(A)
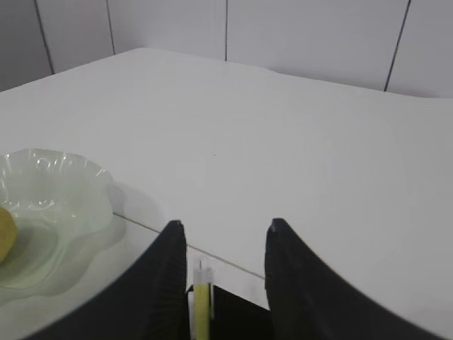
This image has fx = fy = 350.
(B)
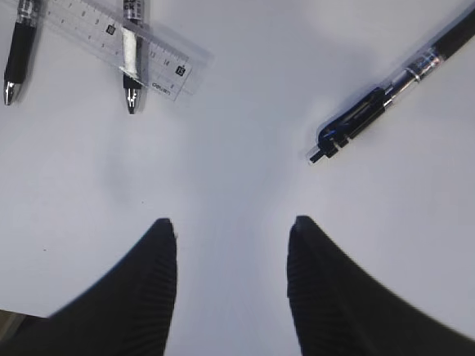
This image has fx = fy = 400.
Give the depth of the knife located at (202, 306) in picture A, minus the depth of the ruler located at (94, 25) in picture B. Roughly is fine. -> -2 in
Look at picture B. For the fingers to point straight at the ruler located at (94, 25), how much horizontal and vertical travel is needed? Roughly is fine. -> Left by 3 in; up by 1 in
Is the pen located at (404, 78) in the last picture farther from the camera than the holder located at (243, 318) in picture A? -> Yes
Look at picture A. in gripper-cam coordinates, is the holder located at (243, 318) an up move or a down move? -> Down
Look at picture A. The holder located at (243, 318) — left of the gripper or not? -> No
